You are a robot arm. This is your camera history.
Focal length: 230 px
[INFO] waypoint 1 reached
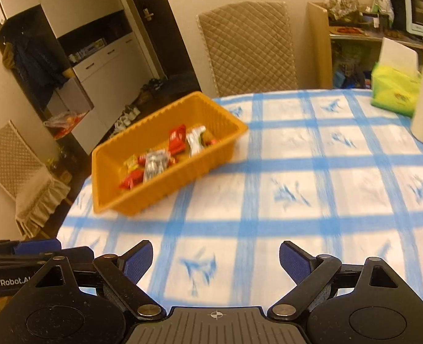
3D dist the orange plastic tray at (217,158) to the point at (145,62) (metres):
3.01
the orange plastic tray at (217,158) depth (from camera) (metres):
0.38
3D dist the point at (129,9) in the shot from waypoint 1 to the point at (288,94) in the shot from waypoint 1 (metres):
2.92
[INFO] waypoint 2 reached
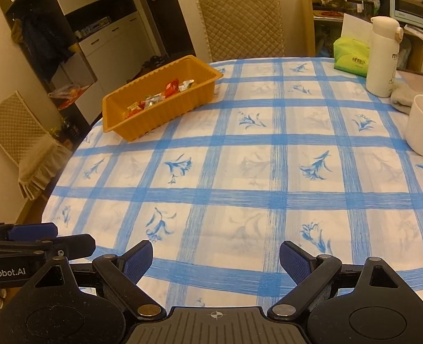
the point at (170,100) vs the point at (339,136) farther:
point at (170,100)
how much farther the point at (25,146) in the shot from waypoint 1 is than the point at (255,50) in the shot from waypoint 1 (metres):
0.44
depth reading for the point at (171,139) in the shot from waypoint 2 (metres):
0.45
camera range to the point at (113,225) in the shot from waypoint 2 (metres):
0.35
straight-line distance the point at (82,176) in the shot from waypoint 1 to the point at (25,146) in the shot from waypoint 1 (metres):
0.69
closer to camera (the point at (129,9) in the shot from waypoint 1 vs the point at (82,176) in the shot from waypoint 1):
point at (82,176) in the shot from waypoint 1
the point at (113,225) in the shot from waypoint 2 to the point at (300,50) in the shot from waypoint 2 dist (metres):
1.43
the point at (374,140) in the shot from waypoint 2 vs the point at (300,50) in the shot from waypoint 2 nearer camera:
point at (374,140) in the shot from waypoint 2
